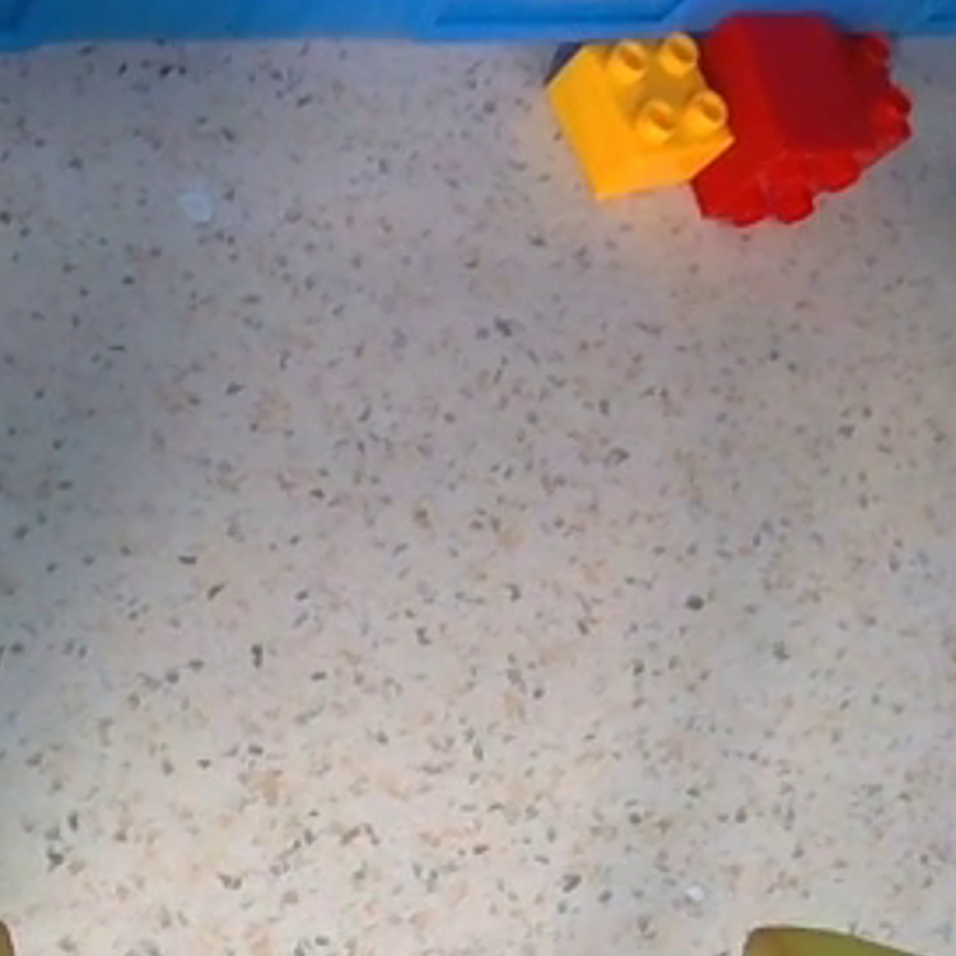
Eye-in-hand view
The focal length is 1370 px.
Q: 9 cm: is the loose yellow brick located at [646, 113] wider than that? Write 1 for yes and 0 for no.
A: 0
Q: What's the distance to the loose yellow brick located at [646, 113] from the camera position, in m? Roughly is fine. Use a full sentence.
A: From where the picture was taken, the loose yellow brick located at [646, 113] is about 0.31 m away.
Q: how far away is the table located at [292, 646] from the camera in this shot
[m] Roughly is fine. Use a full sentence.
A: The table located at [292, 646] appears at a camera distance of 0.26 m.
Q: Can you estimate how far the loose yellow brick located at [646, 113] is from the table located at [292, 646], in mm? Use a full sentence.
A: As the crow flies, the table located at [292, 646] to the loose yellow brick located at [646, 113] is 150 mm.
